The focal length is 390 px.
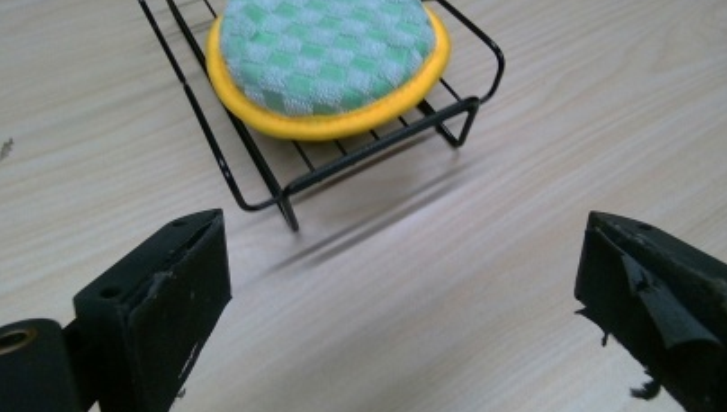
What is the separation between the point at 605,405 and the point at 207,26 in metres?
0.329

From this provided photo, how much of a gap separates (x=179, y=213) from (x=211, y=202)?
0.057 feet

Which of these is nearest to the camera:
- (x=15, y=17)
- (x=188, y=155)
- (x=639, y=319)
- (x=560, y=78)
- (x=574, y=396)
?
(x=639, y=319)

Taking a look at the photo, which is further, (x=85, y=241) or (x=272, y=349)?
(x=85, y=241)

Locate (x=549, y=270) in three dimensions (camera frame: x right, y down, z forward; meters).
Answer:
(0.095, 0.033, 0.197)

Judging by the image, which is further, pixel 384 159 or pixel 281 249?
pixel 384 159

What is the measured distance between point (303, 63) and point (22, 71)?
0.711 feet

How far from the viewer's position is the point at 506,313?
7.33 inches

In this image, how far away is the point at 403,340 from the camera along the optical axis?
180mm

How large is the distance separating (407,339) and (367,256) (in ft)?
0.146

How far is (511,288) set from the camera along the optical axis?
0.192 m

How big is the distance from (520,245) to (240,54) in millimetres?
166

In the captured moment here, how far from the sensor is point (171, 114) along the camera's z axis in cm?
24.2

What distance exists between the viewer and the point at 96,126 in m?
0.237

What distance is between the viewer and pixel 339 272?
0.195m

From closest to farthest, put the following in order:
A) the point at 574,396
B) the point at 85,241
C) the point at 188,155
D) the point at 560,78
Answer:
1. the point at 574,396
2. the point at 85,241
3. the point at 188,155
4. the point at 560,78

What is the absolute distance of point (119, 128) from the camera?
23.6cm

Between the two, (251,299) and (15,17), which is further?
(15,17)

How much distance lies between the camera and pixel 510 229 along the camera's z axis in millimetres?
207

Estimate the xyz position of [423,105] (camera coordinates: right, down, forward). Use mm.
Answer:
(38, -63, 244)

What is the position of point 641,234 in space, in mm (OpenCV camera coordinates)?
(55, 6, 76)

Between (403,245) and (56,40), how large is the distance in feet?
0.917

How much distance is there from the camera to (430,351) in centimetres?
17.8
